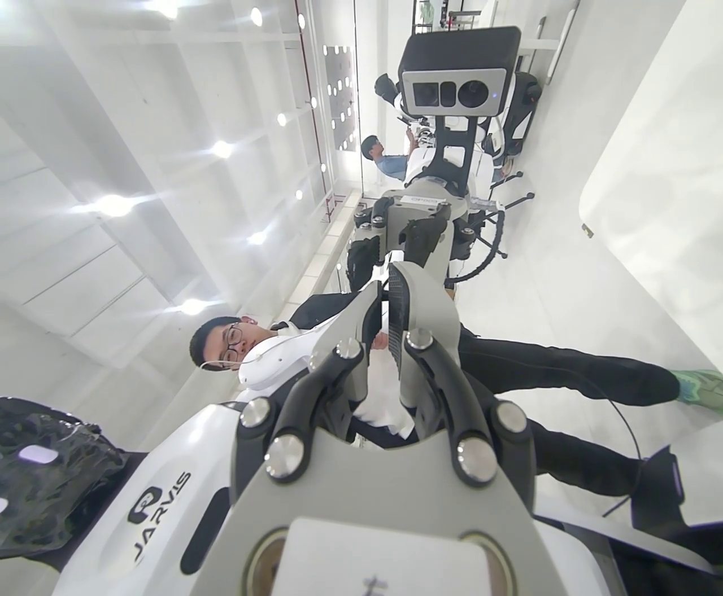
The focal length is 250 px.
Input: Please tell me whether the spot at (139, 209) or the spot at (627, 345) is farther from the camera.
Output: The spot at (139, 209), it's more distant.
Input: Q: distance between the spot at (627, 345) and the spot at (139, 209)?
Output: 458 centimetres
Input: What's the camera depth reading for the spot at (390, 507)?
Output: Roughly 5 centimetres from the viewpoint.
Input: Which of these is closer to the viewer: the spot at (178, 192) or the spot at (636, 425)?
Output: The spot at (636, 425).
Input: How distant is the spot at (178, 192) from the spot at (390, 507)?
Output: It's about 438 centimetres.
Input: Of the two, the spot at (544, 268) and the spot at (166, 138), which is closest to the camera?
Output: The nearer one is the spot at (544, 268).
